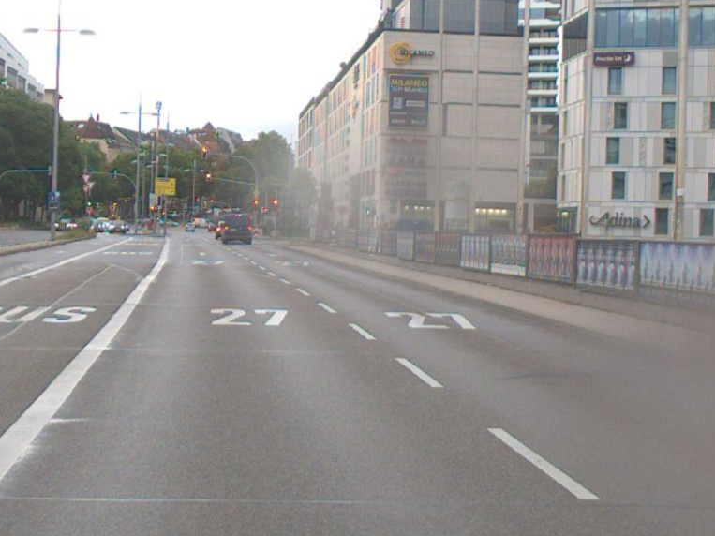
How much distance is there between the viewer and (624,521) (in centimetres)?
808

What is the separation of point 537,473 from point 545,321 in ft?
49.6

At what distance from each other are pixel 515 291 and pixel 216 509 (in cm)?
2341

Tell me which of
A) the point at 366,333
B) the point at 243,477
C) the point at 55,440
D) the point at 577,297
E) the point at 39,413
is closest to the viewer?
the point at 243,477

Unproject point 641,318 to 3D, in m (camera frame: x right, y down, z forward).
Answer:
(4.30, 0.72, 23.27)

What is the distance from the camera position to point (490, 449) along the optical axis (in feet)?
34.2

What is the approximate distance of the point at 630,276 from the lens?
25.1 metres

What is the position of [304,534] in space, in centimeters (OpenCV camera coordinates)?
(-27, 125, 749)

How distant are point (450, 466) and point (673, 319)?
1397 cm

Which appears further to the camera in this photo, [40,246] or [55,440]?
[40,246]

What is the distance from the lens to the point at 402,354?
17715 millimetres

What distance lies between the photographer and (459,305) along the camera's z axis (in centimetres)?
2824

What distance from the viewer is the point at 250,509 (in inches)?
321

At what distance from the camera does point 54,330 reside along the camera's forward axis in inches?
809

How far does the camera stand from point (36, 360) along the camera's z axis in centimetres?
1624

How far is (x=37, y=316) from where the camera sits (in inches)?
926

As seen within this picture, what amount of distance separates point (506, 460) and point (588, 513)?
175 centimetres

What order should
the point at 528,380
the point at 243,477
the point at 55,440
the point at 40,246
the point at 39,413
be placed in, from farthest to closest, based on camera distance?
the point at 40,246 > the point at 528,380 > the point at 39,413 > the point at 55,440 > the point at 243,477

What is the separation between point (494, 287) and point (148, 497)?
2543 cm

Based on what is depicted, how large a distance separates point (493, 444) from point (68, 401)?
400 cm

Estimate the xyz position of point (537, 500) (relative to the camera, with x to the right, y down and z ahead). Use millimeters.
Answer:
(1003, 1239, 8589)

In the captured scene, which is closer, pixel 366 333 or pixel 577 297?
pixel 366 333
